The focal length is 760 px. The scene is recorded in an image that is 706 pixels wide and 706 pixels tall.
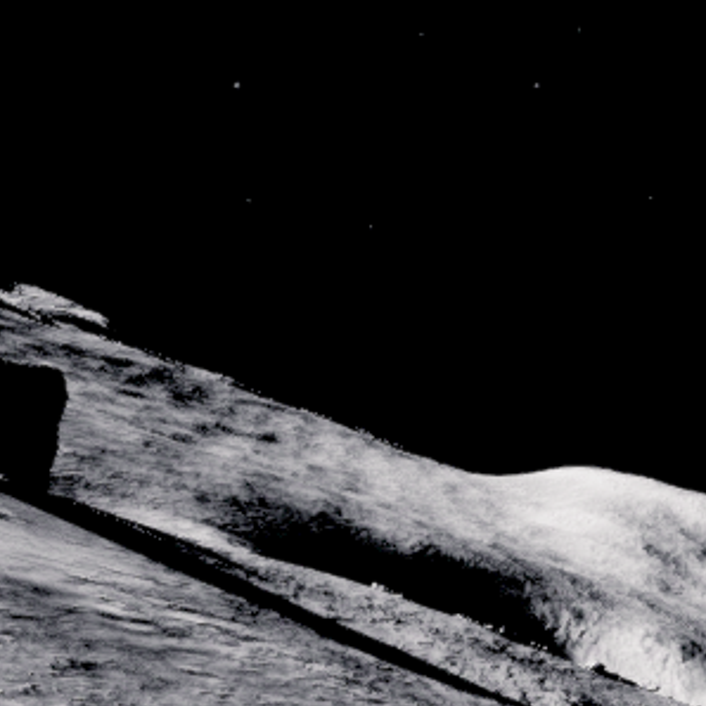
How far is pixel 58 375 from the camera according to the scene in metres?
43.0

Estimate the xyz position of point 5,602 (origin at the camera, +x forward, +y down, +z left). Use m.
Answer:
(14.89, 4.54, 6.04)

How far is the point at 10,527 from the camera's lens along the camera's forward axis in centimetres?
2735

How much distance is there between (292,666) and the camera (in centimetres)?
1883

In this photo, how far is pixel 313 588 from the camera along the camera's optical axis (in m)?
44.8

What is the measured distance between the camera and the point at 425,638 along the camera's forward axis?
4126 centimetres

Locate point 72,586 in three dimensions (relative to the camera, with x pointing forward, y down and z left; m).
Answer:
(19.50, 5.62, 6.43)

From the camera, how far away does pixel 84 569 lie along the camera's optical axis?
925 inches

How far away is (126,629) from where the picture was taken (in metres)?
16.4

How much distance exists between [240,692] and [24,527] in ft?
57.7

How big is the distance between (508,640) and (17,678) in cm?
5029

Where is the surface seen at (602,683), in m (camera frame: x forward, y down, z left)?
(49.19, 22.33, -17.20)

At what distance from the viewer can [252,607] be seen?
102ft

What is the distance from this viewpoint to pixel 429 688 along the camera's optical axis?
2831 cm
